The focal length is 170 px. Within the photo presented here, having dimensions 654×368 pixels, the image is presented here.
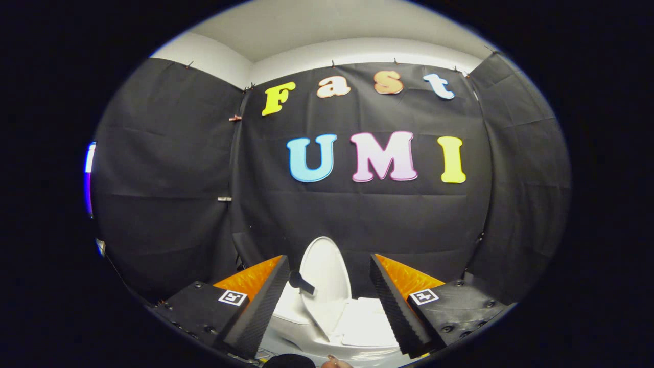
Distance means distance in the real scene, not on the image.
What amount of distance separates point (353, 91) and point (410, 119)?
438 mm

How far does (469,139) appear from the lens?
0.726 m

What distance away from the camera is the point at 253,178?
1089mm

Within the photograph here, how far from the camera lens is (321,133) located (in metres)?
0.968

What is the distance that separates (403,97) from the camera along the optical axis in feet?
2.783

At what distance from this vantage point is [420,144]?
81.2 centimetres

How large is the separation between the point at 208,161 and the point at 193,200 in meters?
0.332

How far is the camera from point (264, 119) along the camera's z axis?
110.4cm

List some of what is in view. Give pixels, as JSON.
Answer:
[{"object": "black cloth wall", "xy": [169, 204]}, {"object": "pale ceiling", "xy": [332, 25]}, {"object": "small white toilet", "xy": [327, 332]}, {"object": "toilet lid", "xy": [327, 281]}]

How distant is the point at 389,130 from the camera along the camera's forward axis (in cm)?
86.2

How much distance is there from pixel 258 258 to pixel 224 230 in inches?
13.88

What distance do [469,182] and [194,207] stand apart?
5.533 feet

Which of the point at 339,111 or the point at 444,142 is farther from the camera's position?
the point at 339,111

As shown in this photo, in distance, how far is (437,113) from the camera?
2.579 feet

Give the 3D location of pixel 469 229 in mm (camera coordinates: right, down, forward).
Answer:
(816, 260, 715)

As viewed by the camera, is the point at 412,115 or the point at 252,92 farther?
the point at 252,92

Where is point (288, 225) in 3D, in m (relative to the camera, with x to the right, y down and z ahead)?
(-0.266, 0.243, 0.995)
